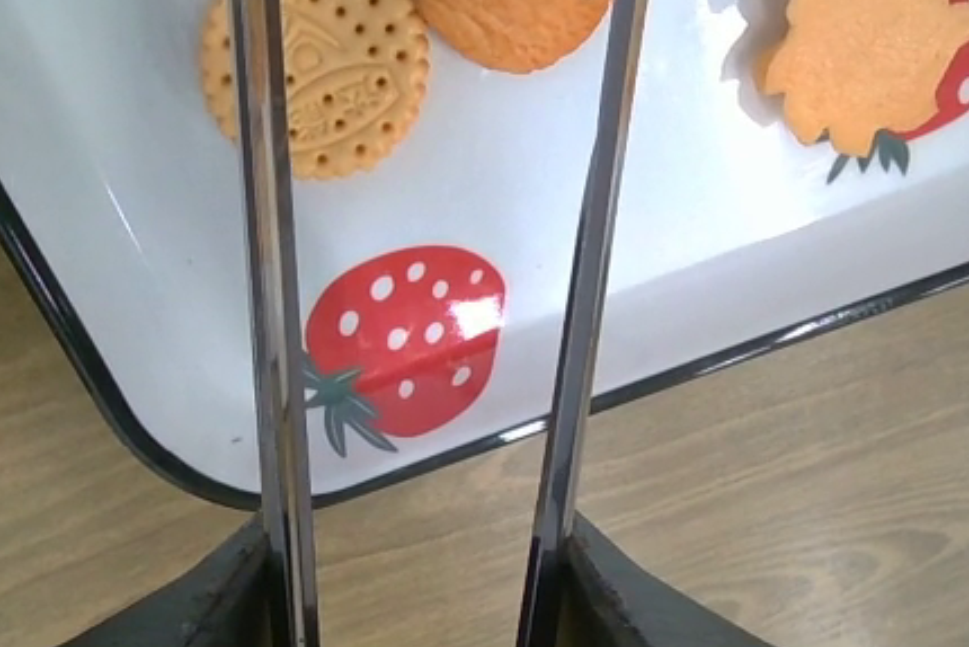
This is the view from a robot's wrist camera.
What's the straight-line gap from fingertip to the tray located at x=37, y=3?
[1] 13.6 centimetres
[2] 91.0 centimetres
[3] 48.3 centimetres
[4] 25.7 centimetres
[1] 13.6 centimetres
